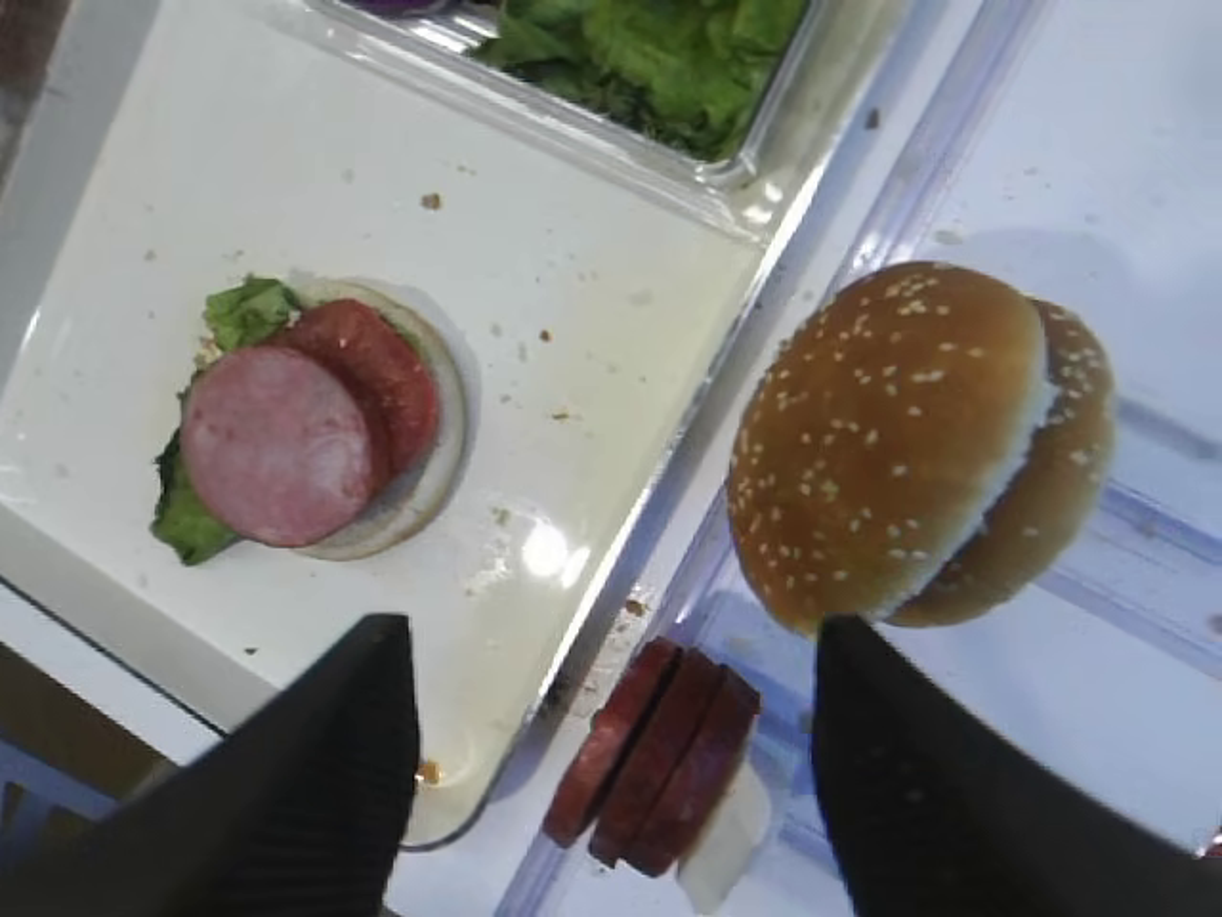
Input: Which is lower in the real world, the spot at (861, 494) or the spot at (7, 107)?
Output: spot at (7, 107)
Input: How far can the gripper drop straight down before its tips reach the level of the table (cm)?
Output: 18.0
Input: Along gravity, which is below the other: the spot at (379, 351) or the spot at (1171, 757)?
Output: spot at (1171, 757)
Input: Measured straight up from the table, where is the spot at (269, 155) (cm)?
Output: 0.0
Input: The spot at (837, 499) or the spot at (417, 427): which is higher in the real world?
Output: spot at (837, 499)
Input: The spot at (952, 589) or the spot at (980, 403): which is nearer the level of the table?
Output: spot at (952, 589)
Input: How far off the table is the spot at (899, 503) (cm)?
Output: 10.6
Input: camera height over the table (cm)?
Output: 29.4
